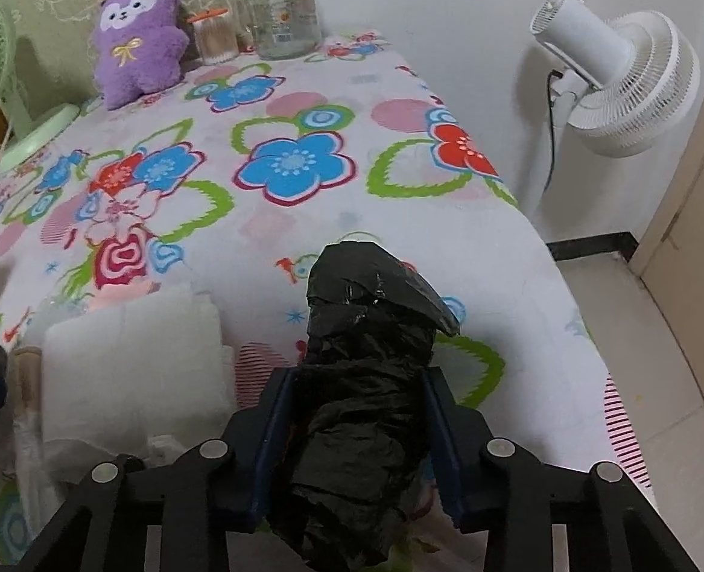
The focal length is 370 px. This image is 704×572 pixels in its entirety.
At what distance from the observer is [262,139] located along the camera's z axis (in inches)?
10.28

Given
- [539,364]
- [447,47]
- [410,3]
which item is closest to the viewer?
[539,364]

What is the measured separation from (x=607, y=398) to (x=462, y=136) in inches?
7.87

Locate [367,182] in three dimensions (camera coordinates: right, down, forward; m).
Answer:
(0.009, -0.061, 0.213)

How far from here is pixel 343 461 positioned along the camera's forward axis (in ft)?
0.280

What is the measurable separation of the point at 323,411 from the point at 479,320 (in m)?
0.082

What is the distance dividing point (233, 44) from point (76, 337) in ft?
1.572

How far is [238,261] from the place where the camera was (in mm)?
182

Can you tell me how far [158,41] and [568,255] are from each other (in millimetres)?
1198

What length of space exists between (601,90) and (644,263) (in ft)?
2.674

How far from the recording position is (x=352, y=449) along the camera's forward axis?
0.089m

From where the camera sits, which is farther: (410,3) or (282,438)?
(410,3)

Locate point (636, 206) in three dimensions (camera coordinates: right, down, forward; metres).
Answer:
(0.894, -0.251, 0.897)

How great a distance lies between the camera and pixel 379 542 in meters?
0.077

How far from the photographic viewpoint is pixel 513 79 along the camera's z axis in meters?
0.583

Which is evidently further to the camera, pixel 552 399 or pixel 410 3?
pixel 410 3

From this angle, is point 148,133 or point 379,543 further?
point 148,133

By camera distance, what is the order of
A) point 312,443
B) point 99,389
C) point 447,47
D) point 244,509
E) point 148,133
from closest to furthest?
point 244,509 → point 312,443 → point 99,389 → point 148,133 → point 447,47

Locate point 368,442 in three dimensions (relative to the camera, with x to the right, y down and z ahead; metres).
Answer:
(0.004, 0.041, 0.091)

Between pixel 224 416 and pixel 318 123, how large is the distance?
228 millimetres

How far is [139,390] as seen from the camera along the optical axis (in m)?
0.112

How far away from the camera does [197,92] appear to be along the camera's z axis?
1.181 feet

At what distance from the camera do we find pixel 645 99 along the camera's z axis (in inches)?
13.17
